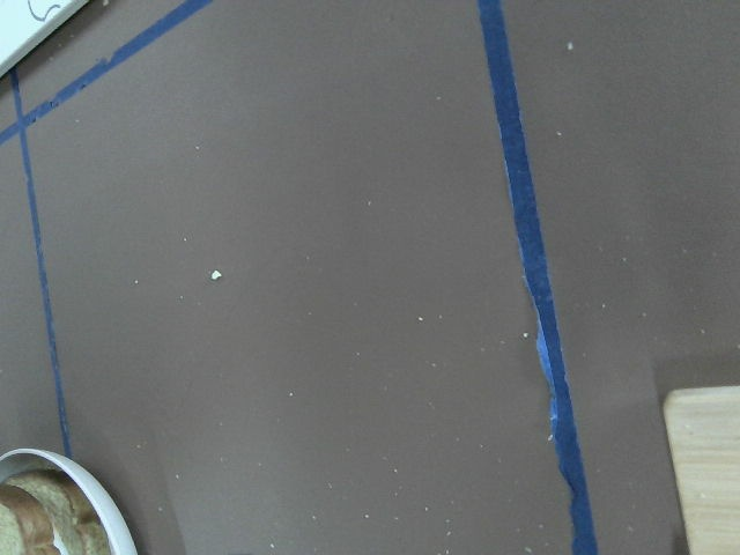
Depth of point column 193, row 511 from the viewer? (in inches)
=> 13.6 inches.
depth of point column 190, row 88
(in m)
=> 0.326 meters.
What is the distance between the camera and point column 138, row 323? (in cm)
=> 36.8 centimeters.
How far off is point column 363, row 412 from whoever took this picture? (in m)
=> 0.268 meters.
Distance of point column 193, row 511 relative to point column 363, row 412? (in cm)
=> 16.0 centimeters.
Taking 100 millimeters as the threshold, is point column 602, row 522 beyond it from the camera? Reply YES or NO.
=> YES.
